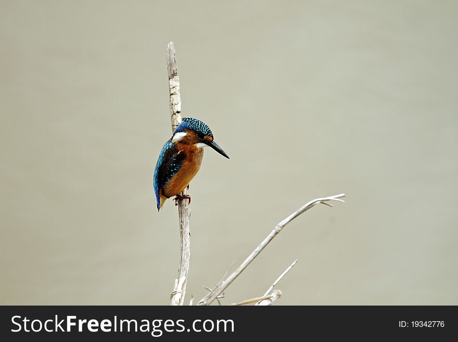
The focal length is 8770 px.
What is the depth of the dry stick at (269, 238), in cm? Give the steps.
Endpoints: (197, 304), (342, 193)
True size ≈ 16.1 cm
Size in pixels = sqrt((342 - 197)^2 + (304 - 193)^2) = 183 px
Distance = focal length * true size / size in pixels = 8770 * 16.1 / 183 = 771.6 cm
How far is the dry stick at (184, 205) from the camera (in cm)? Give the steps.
Endpoints: (174, 44), (177, 304)
True size ≈ 23.2 cm
Size in pixels = sqrt((177 - 174)^2 + (304 - 44)^2) = 260 px
Distance = focal length * true size / size in pixels = 8770 * 23.2 / 260 = 782.6 cm
